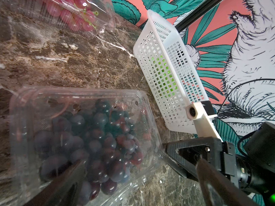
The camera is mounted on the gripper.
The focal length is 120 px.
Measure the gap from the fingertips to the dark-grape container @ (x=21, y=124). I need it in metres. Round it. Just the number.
0.15
